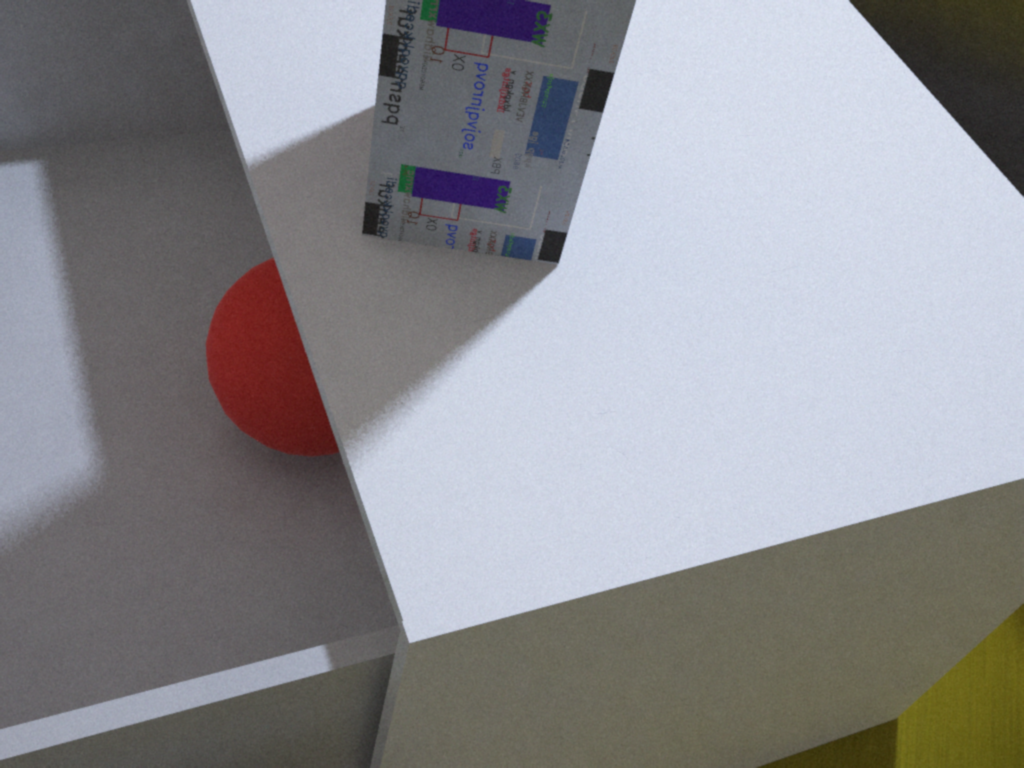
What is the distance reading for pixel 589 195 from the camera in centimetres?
41.2

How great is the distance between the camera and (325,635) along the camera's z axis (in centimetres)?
41.8

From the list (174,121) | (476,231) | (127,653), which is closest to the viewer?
(476,231)

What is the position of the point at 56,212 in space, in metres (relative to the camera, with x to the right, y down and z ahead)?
(-0.213, -0.080, 0.527)

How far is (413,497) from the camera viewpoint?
1.039ft

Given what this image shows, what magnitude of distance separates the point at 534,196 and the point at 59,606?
0.226 metres

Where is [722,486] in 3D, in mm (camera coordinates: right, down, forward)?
(63, 31, 339)

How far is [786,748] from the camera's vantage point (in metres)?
0.551

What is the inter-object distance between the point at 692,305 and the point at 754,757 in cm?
26.5

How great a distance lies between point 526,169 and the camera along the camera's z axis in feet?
1.159

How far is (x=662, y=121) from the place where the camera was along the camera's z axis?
0.448 meters

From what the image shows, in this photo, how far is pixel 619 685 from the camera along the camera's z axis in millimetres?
378

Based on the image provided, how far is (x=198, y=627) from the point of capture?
0.412m

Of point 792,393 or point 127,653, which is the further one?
point 127,653

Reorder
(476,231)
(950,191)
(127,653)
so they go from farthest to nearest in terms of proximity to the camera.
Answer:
(950,191) > (127,653) > (476,231)

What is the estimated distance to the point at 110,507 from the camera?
436 millimetres

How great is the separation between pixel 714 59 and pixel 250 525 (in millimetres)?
275

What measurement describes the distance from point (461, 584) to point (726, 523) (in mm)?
83

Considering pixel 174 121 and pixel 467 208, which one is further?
pixel 174 121

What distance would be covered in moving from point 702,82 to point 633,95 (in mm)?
35

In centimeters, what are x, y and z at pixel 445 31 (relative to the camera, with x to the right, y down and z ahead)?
(-1.9, -9.9, 31.6)

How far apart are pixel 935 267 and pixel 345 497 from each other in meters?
0.246
